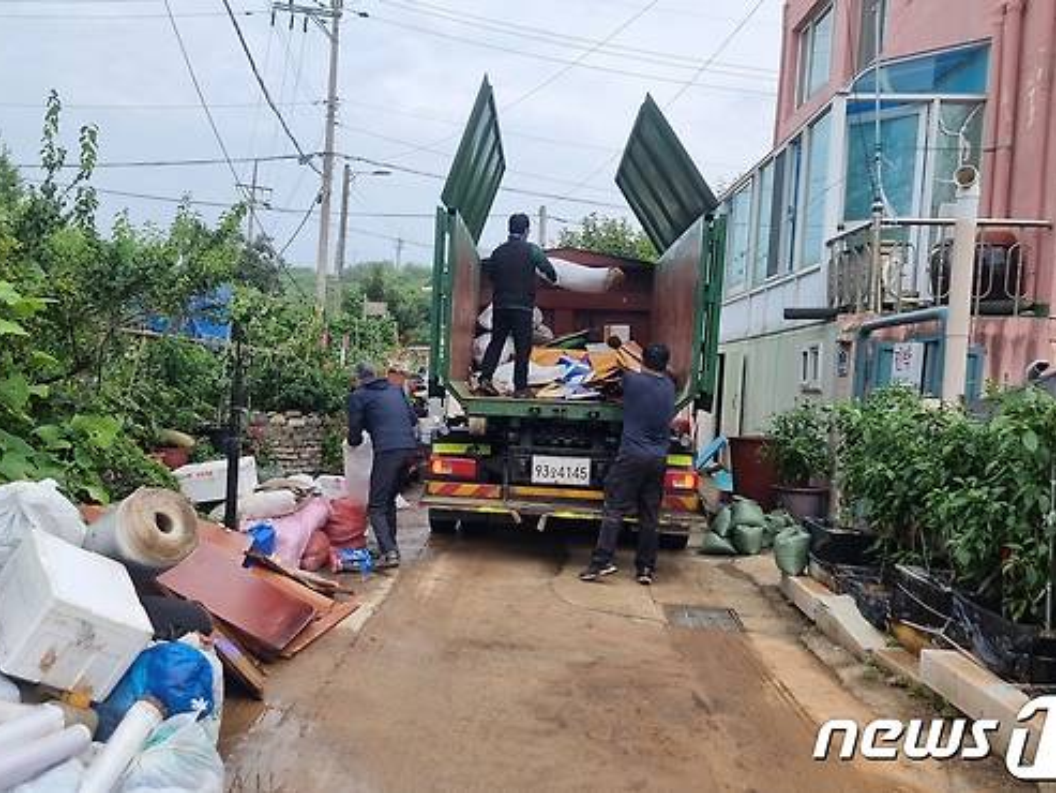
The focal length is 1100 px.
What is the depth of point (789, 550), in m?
7.496
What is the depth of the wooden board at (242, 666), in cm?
472.3
